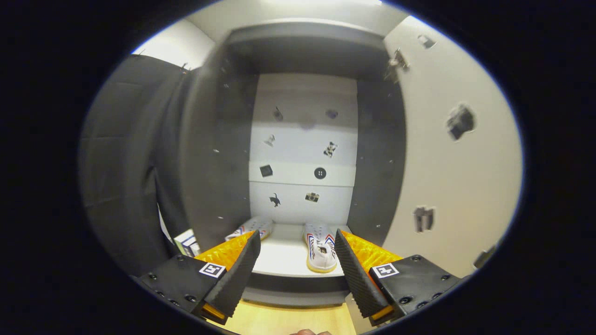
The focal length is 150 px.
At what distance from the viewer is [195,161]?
0.206 metres

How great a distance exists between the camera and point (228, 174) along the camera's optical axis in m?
0.330

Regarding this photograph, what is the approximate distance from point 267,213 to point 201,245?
0.294 metres

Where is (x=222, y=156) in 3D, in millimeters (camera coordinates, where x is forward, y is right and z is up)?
(296, -171, 43)

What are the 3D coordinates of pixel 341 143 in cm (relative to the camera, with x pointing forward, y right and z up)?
(46.3, 12.3, 10.9)

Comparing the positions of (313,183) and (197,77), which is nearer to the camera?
(197,77)

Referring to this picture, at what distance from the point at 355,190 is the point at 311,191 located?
0.139 m

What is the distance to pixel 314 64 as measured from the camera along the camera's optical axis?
1.138 feet

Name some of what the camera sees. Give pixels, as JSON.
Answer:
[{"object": "open door", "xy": [456, 153]}, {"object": "open shoe cabinet", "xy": [305, 51]}]

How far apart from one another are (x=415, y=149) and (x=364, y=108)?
0.270 metres

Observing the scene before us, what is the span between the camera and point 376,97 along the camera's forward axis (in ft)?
1.014

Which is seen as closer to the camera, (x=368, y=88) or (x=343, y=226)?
(x=368, y=88)

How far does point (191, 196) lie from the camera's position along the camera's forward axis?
0.648 feet

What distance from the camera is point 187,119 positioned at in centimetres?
16.9

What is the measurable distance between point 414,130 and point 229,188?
15.87 inches

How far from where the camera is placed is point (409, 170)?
0.671 feet

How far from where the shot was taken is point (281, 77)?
428 millimetres

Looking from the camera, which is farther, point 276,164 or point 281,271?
point 276,164
